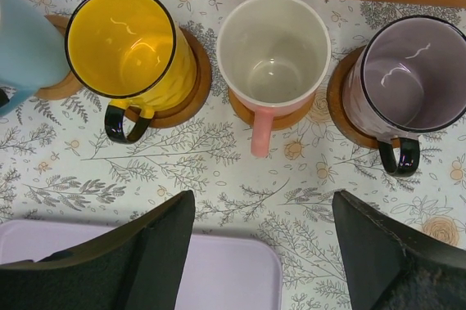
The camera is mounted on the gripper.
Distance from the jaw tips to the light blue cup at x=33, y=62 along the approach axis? The axial distance from the jaws to the light blue cup at x=33, y=62 is 16.0 centimeters.
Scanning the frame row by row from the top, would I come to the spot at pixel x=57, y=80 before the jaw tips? Yes.
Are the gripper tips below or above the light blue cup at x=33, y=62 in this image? The gripper tips appear below the light blue cup at x=33, y=62 in the image.
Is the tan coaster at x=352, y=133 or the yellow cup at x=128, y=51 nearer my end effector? The hand is nearer to either the tan coaster at x=352, y=133 or the yellow cup at x=128, y=51, and that one is the tan coaster.
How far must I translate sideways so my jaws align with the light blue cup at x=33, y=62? Seen from the wrist camera, the light blue cup at x=33, y=62 is offset from the fingertips by 20.2 centimeters left.
